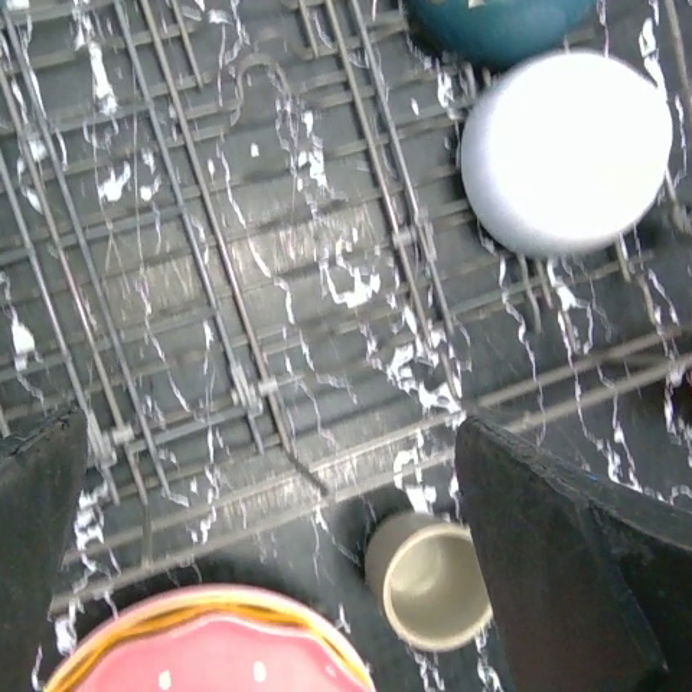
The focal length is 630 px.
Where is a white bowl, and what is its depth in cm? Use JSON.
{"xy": [567, 129], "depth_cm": 31.6}
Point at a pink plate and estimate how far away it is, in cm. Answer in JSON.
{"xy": [224, 652], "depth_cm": 31.6}
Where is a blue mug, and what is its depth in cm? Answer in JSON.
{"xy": [495, 32], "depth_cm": 33.7}
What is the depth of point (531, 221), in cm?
34.6
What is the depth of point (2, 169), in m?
0.32
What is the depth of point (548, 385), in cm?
39.5
